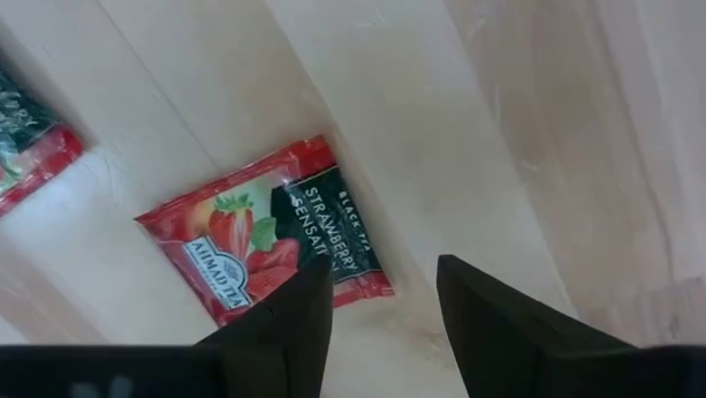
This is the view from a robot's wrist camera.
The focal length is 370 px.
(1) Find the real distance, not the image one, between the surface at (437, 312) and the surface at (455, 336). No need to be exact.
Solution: 0.06 m.
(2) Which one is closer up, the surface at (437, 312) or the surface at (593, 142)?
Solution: The surface at (593, 142).
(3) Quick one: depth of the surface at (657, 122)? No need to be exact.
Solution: 0.11 m.
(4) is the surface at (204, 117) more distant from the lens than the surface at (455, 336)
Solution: Yes.
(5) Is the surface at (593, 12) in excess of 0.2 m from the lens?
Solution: No.
